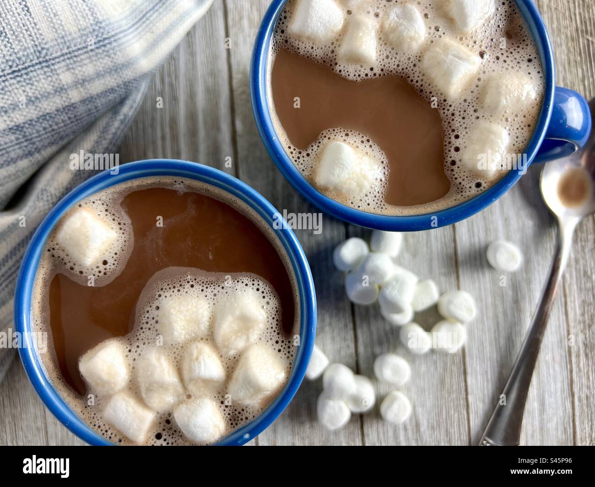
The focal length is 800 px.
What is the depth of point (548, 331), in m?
0.301
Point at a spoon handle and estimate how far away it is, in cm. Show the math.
Location: (527, 352)
Edges: (497, 445), (572, 218)
Span in pixels = sqrt((572 - 497)^2 + (445 - 218)^2) = 239 px
True span ≈ 8.8 cm
Depth = focal length * true span / span in pixels = 800 * 8.8 / 239 = 29.5 cm
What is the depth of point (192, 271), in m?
0.249
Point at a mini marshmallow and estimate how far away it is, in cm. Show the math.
Location: (346, 170)
Edges: (319, 160), (377, 180)
Span in pixels = sqrt((377 - 319)^2 + (180 - 160)^2) = 61 px
True span ≈ 1.9 cm
Depth = focal length * true span / span in pixels = 800 * 1.9 / 61 = 24.9 cm
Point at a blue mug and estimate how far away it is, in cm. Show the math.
Location: (164, 171)
Edges: (14, 297), (311, 280)
Span in pixels = sqrt((311 - 14)^2 + (297 - 280)^2) = 297 px
True span ≈ 9.0 cm
Depth = focal length * true span / span in pixels = 800 * 9.0 / 297 = 24.2 cm
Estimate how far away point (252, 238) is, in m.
0.251
